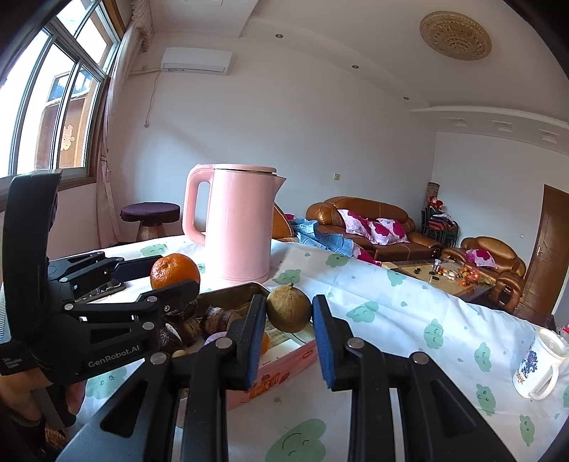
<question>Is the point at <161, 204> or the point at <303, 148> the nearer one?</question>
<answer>The point at <161, 204>.</answer>
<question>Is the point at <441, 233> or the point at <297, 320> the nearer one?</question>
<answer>The point at <297, 320>.</answer>
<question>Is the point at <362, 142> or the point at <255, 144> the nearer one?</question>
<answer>The point at <255, 144>.</answer>
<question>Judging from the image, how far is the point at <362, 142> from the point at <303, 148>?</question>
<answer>103 centimetres.</answer>
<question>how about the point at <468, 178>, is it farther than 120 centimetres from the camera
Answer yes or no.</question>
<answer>Yes.</answer>
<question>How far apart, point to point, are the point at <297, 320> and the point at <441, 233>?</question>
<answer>413 centimetres.</answer>
